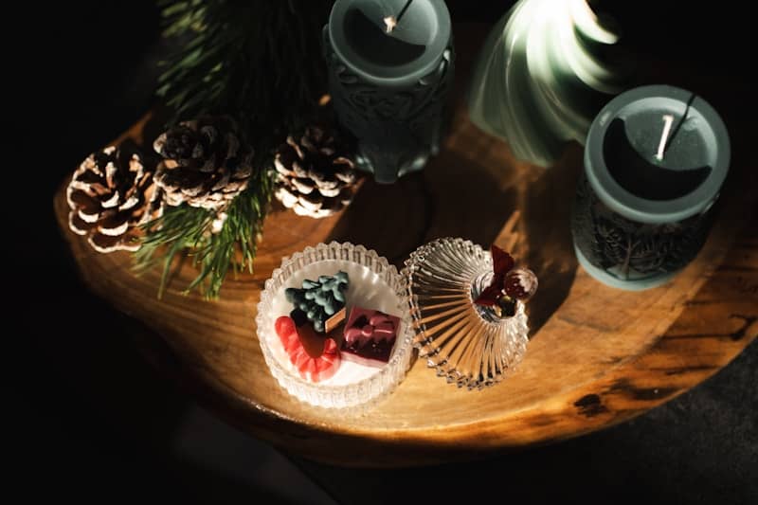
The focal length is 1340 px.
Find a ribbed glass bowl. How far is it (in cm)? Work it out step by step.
Pixel: (360, 293)
Endpoints: (333, 242), (343, 406)
Span in pixels = √((343 − 333)² + (406 − 242)²) = 164 px
Actual span ≈ 8.8 cm
Distance = focal length × actual span ÷ span in pixels = 1340 × 8.8 ÷ 164 = 71.9 cm
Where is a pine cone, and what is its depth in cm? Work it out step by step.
Pixel: (112, 200)
Endpoints: (106, 252), (117, 149)
Span in pixels = √((117 − 106)² + (252 − 149)²) = 104 px
Actual span ≈ 5.5 cm
Distance = focal length × actual span ÷ span in pixels = 1340 × 5.5 ÷ 104 = 70.9 cm
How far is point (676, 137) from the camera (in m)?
0.651
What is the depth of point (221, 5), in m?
0.728
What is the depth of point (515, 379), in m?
0.715
